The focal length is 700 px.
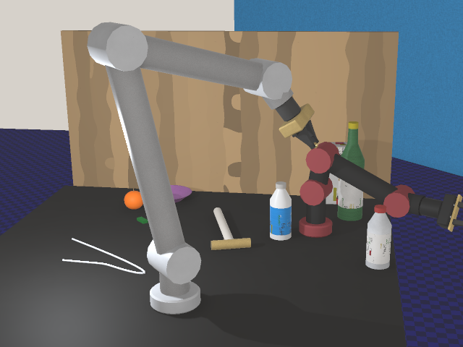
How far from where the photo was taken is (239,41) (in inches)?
93.42

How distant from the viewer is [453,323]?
125.47 inches

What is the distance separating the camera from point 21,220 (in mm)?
2189

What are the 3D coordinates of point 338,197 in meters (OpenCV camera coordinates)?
(0.331, 0.075, 2.160)

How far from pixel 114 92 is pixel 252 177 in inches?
44.61

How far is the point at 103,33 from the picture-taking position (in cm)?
138.0

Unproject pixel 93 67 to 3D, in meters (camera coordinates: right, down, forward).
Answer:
(-0.489, -0.376, 2.487)

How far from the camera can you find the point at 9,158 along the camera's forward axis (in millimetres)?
5948

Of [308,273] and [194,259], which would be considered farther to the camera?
[308,273]

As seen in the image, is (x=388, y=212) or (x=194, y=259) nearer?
(x=194, y=259)

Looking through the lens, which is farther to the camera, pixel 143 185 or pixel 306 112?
pixel 306 112

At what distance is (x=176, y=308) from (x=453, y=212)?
81.1 cm

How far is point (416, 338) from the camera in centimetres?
306.5

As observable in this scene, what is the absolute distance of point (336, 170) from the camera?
197.1 cm

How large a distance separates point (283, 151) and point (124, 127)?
107.4cm

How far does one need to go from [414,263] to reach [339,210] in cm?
181.8

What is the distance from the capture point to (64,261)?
6.200 ft

